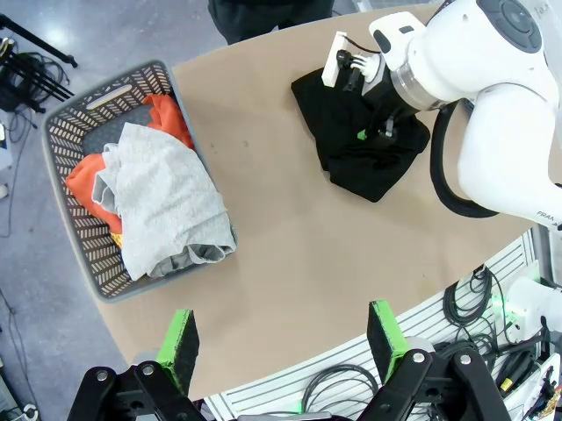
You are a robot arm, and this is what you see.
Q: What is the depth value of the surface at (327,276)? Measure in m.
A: Around 0.556 m.
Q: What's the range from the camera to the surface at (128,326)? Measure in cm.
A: I'd estimate 52.1 cm.
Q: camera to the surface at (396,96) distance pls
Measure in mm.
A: The camera is 340 mm from the surface at (396,96).
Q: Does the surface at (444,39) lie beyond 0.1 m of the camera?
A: yes
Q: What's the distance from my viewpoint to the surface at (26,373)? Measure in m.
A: Close to 1.295 m.
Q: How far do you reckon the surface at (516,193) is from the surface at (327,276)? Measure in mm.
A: 378 mm
